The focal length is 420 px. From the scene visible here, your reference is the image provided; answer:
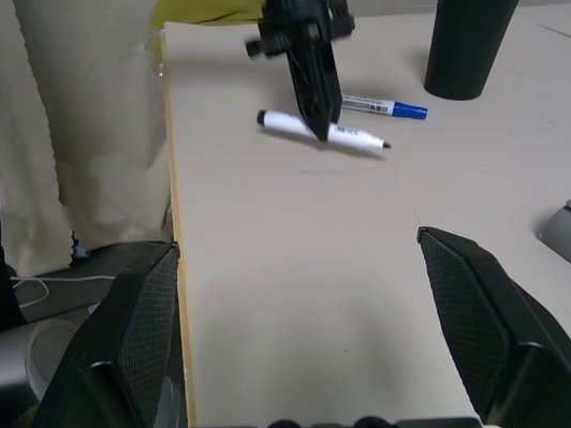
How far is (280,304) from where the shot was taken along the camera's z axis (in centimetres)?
22.3

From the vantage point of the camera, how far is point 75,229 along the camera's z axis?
1.095m

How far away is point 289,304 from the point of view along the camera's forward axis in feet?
0.733

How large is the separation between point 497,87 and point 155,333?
1.550 ft

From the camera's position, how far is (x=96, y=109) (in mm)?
956

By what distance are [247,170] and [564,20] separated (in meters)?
0.644

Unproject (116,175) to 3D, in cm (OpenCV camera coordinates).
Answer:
(-43.0, -9.8, 105.7)

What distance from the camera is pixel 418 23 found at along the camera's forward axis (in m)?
0.647

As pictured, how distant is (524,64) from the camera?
517 mm

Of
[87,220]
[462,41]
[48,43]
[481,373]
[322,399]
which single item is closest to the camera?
[481,373]

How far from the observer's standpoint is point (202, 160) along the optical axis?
324 mm

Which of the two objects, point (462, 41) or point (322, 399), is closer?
point (322, 399)

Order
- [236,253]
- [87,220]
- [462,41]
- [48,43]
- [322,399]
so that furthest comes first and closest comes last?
[87,220] > [48,43] > [462,41] > [236,253] > [322,399]

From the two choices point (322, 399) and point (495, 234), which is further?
point (495, 234)

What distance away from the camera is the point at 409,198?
0.301 meters

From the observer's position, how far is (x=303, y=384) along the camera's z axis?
0.616 ft

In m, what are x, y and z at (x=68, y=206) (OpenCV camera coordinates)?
(-0.566, -0.020, 1.072)

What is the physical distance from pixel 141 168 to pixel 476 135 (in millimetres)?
871

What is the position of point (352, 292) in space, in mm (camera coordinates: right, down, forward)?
(37, 43, 232)

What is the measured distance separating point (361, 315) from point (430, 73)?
1.002ft

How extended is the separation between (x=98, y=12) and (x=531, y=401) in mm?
985

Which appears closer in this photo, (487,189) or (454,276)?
(454,276)

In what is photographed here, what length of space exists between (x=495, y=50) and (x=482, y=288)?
15.08 inches
